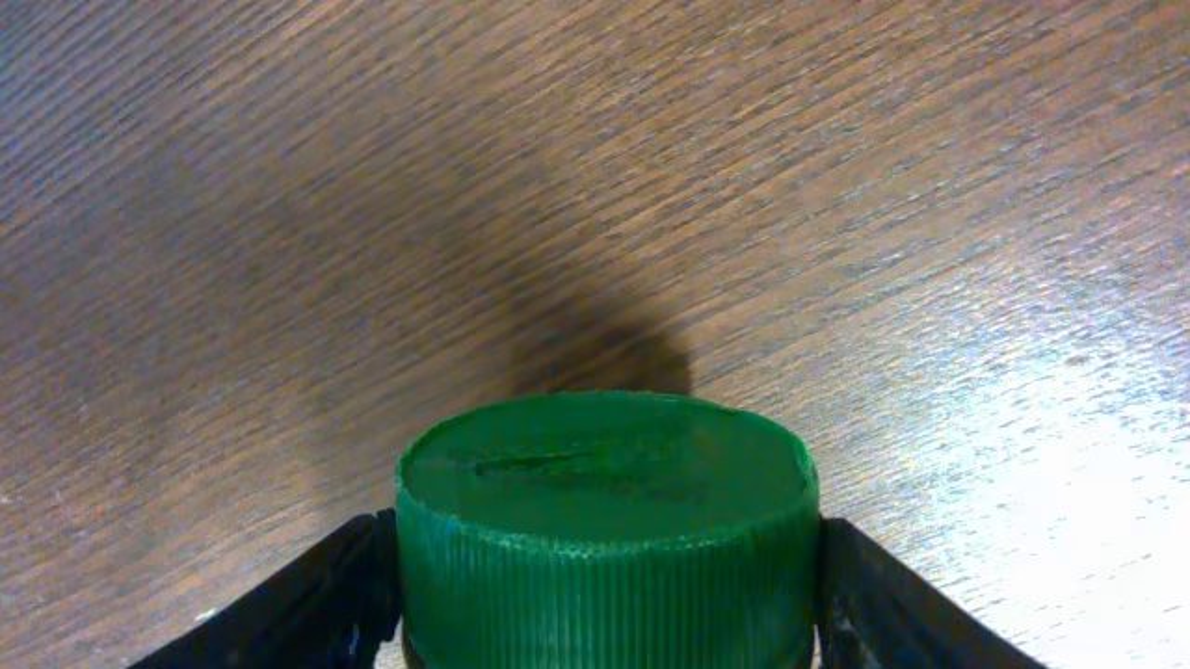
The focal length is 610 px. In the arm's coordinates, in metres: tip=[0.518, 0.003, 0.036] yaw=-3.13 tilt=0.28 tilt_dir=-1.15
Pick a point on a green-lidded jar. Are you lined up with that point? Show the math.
Green-lidded jar: pixel (608, 510)
Spot straight below the gripper: (588, 553)
Error right in the image ≈ 0.004 m
Error up in the image ≈ 0.016 m
Image right, in the arm's axes = (cos(yaw), sin(yaw)) = (cos(-3.13), sin(-3.13)) = (-1.000, -0.012)
Image up, in the arm's axes = (-sin(yaw), cos(yaw)) = (0.012, -1.000)
Move = error right · image right + error up · image up = 0.004 · (-1.000, -0.012) + 0.016 · (0.012, -1.000) = (-0.004, -0.016) m
New position = tip + move = (0.518, 0.003) + (-0.004, -0.016) = (0.514, -0.013) m
Length of the move = √((-0.004)² + (-0.016)²) = 0.016 m
Lined up (within 0.02 m)? 0.016 < 0.02, so yes
